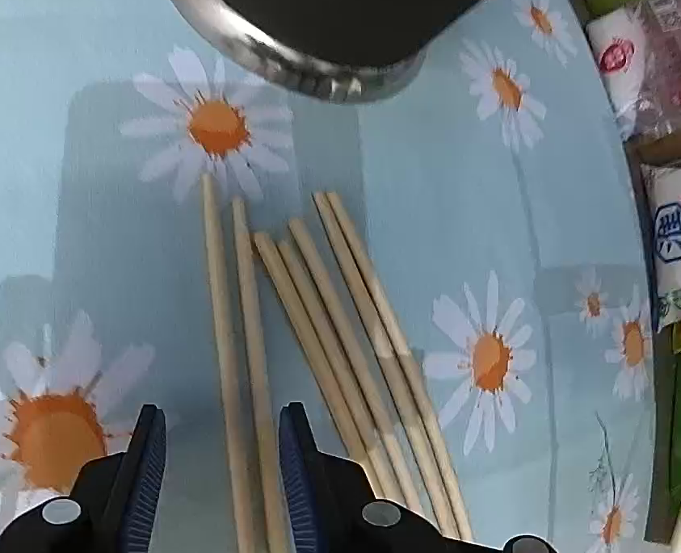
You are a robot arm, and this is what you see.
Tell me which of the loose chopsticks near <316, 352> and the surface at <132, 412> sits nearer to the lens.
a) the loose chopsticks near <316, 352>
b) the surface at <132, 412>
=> b
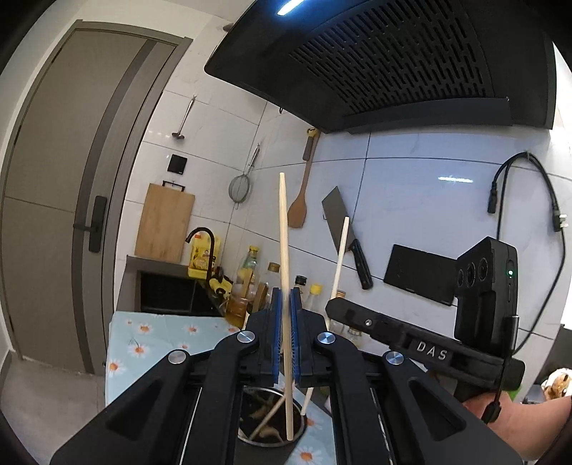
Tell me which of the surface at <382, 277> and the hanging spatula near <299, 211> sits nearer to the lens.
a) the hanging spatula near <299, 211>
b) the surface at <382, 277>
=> b
